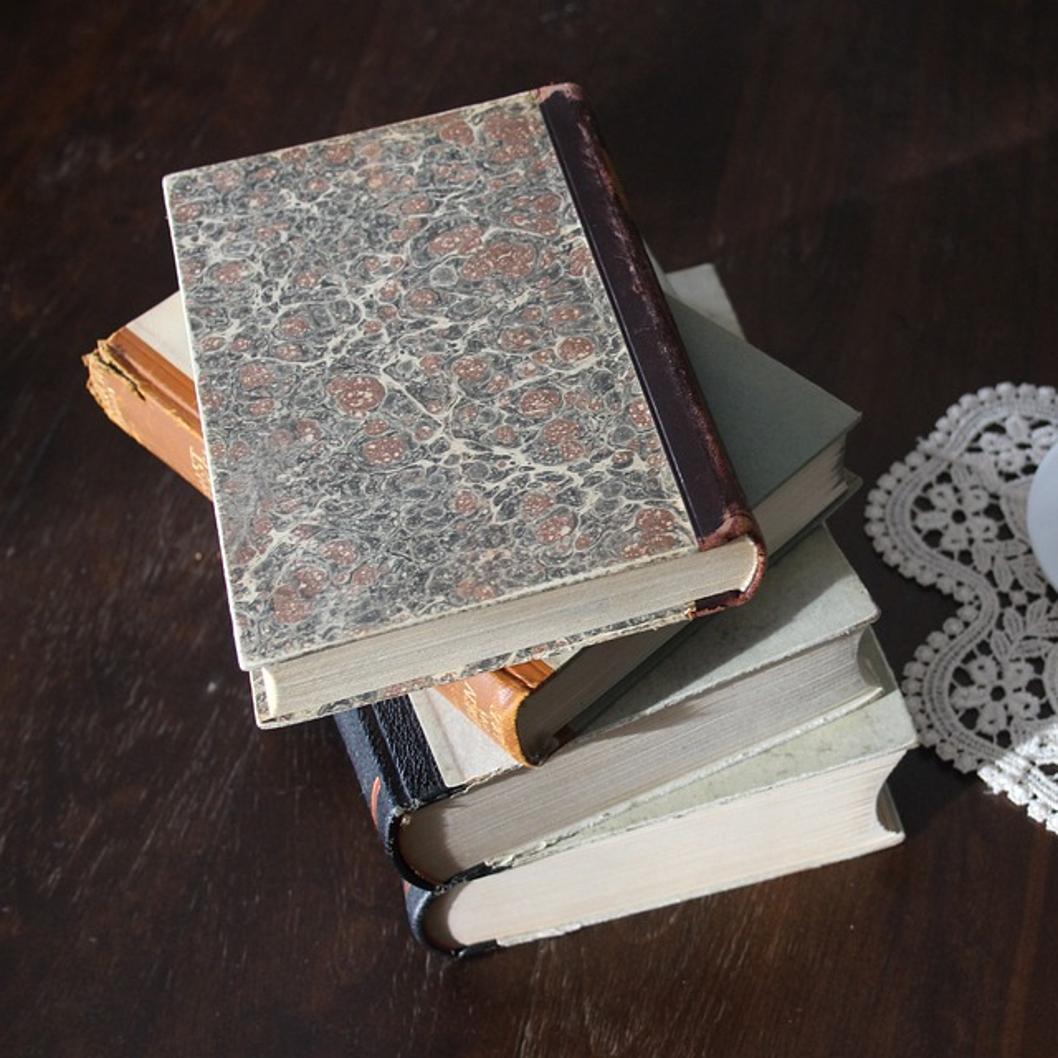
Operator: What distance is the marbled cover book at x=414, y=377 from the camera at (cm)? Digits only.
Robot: 70.7
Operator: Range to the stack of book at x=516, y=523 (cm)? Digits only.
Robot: 67.4
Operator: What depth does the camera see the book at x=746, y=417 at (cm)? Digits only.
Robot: 73.4
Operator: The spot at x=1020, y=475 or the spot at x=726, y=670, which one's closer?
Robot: spot at x=726, y=670
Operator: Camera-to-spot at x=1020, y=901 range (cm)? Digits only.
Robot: 77.3
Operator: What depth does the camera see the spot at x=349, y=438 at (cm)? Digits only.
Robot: 69.5
